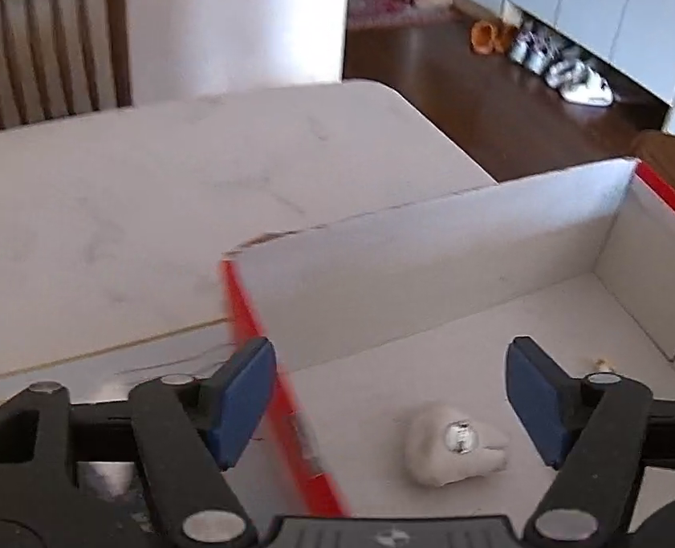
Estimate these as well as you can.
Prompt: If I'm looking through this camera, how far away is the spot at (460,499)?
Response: The distance from the camera to the spot at (460,499) is 12.4in.

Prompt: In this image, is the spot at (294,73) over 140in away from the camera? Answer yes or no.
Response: no

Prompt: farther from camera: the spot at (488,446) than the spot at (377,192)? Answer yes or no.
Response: no

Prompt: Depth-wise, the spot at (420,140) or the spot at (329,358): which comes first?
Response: Of the spot at (420,140) and the spot at (329,358), the one in front from the camera's view is the spot at (329,358).

